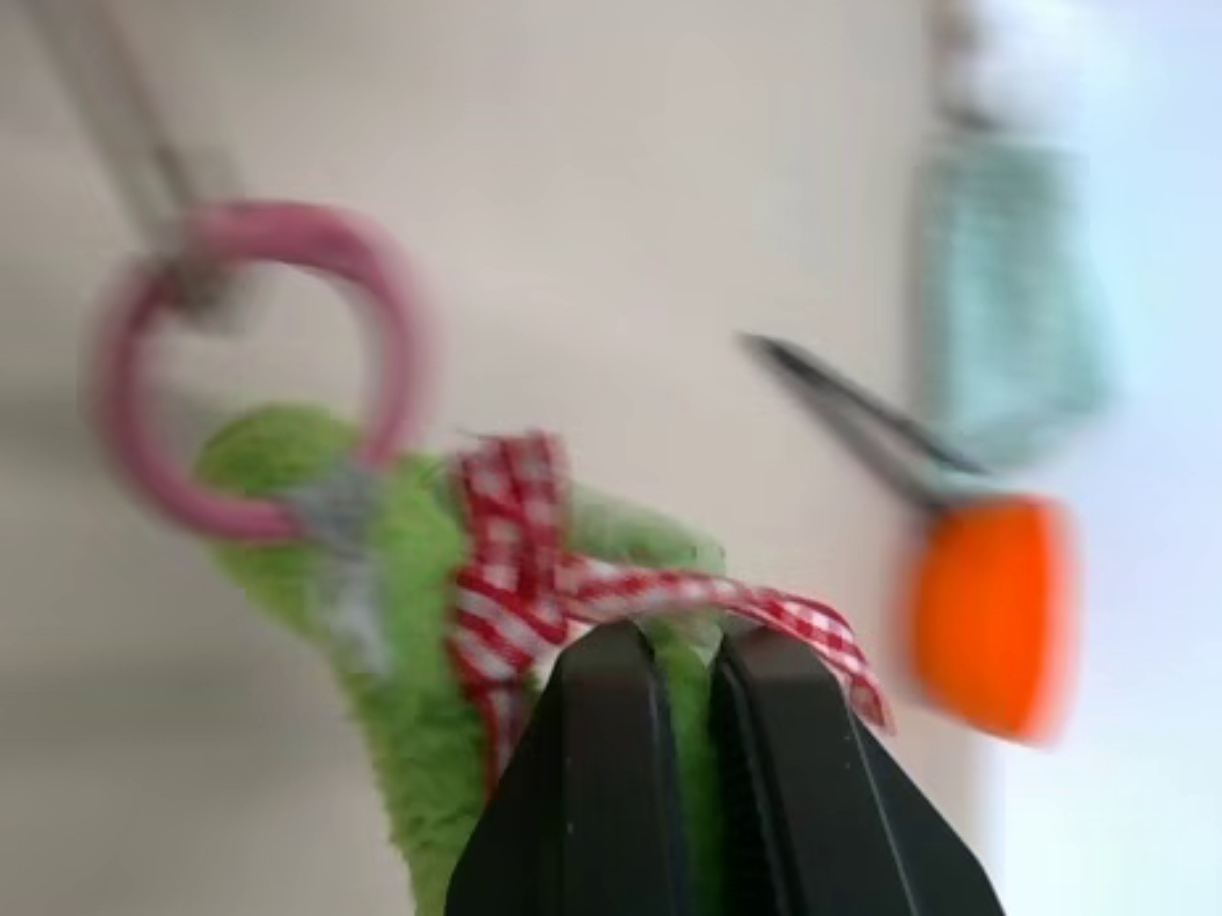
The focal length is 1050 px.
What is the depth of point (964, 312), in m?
0.44
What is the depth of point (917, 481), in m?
0.46
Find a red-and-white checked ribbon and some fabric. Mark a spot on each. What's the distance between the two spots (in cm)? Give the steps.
Red-and-white checked ribbon: pixel (521, 587), depth ≈ 9.6 cm
Fabric: pixel (1014, 373), depth ≈ 50.5 cm
Gap across the image ≈ 23.8 cm
Depth gap = 50.5 - 9.6 = 40.9 cm
Total distance = sqrt(gap across the image^2 + depth gap^2) = sqrt(23.8^2 + 40.9^2) = 47.3 cm
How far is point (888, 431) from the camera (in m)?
0.43
